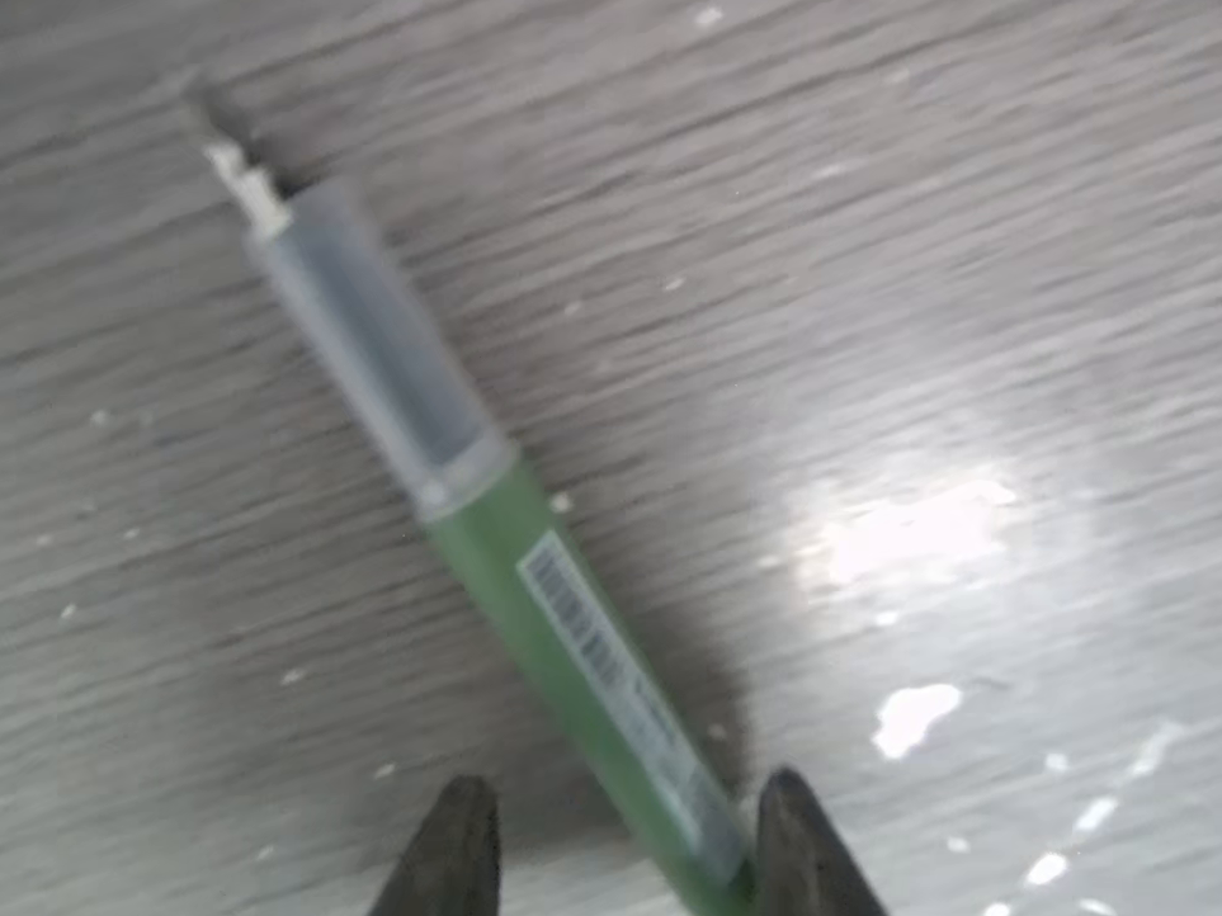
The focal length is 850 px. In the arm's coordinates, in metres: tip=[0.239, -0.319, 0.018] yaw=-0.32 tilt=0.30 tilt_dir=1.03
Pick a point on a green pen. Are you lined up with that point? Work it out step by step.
Green pen: pixel (555, 590)
Going straight down, the gripper lands at: (609, 830)
Offset right in the picture: about -0.005 m
Offset up in the picture: about 0.028 m
Picture right, in the arm's axes = (cos(yaw), sin(yaw)) = (cos(-0.32), sin(-0.32)) = (0.949, -0.315)
Picture up, in the arm's axes = (-sin(yaw), cos(yaw)) = (0.315, 0.949)
Move = offset right * picture right + offset up * picture up = -0.005 * (0.949, -0.315) + 0.028 * (0.315, 0.949) = (0.004, 0.028) m
New position = tip + move = (0.239, -0.319) + (0.004, 0.028) = (0.243, -0.291) m
Distance to move = sqrt(0.004^2 + 0.028^2) = 0.028 m
Lined up (within 0.02 m)? 0.028 >= 0.02, so no
